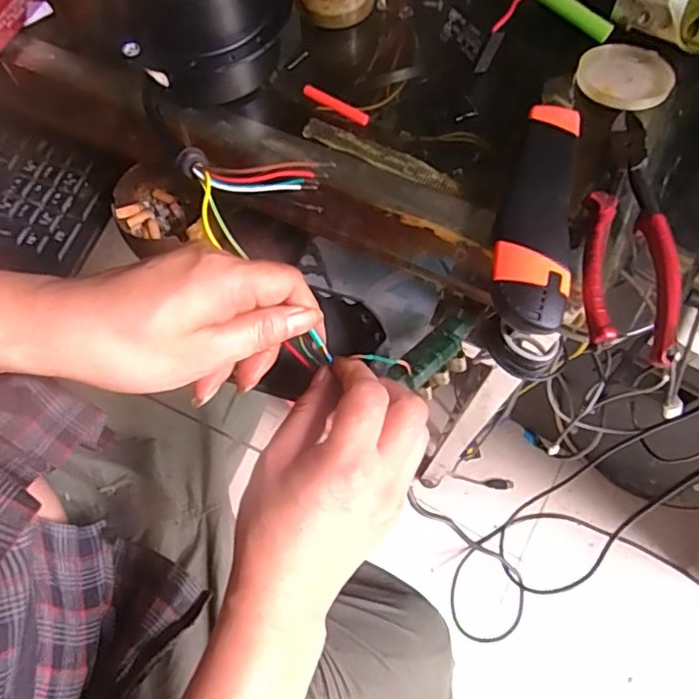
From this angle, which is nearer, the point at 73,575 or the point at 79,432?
the point at 73,575

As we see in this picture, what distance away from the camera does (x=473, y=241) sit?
0.33 metres

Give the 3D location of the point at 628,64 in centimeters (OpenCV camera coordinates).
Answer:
(17.6, -18.0, 36.3)

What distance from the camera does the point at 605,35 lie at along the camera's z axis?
36.8cm

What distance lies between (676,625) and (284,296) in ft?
3.58

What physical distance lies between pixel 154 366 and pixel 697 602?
1156mm

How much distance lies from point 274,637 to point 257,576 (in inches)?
1.29

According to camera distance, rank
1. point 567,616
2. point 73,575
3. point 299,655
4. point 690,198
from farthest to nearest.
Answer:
point 567,616
point 690,198
point 73,575
point 299,655

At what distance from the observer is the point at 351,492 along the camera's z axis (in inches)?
11.75

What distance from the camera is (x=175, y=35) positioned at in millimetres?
312

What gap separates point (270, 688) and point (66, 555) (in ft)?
0.59

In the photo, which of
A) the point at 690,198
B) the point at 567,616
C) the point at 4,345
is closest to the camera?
the point at 4,345

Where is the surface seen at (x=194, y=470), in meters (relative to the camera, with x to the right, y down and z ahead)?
(-0.148, 0.115, 0.548)

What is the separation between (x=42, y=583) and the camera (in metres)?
0.36

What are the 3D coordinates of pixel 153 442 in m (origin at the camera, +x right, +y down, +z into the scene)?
(-0.184, 0.088, 0.541)

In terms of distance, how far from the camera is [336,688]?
0.45 m

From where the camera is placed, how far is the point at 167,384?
30.0 centimetres

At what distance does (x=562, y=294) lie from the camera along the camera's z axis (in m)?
0.29

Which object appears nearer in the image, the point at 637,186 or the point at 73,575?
the point at 637,186

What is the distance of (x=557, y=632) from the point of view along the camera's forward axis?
1.04 metres

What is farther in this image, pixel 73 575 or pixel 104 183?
pixel 104 183

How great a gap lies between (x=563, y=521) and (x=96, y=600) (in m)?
0.90

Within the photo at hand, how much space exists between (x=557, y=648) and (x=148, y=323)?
104.6cm
